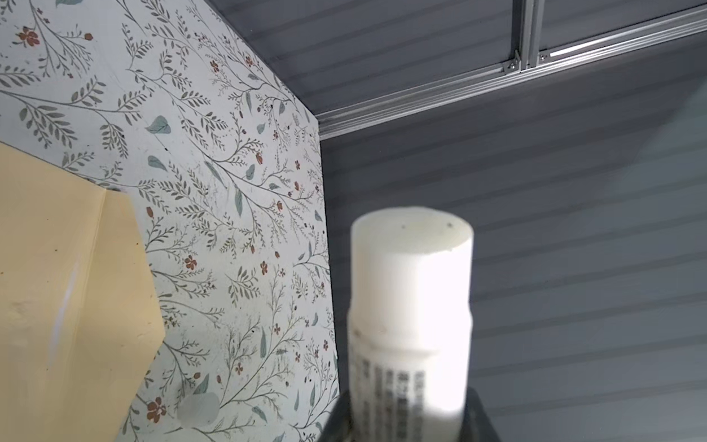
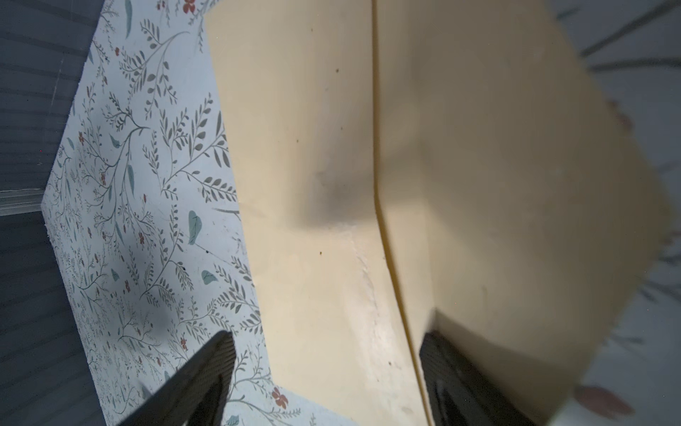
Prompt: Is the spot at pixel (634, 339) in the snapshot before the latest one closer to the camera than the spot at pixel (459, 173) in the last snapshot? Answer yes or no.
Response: no

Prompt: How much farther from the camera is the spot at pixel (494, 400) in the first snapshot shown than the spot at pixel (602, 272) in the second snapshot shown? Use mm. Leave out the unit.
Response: 546

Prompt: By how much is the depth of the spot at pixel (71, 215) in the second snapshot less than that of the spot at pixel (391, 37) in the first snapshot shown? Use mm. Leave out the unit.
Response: 212

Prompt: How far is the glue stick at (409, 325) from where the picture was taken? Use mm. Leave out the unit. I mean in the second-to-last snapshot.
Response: 65

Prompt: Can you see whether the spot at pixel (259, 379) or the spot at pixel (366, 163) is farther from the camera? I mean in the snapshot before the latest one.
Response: spot at pixel (366, 163)

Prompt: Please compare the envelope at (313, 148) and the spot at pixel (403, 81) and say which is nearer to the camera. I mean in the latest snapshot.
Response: spot at pixel (403, 81)

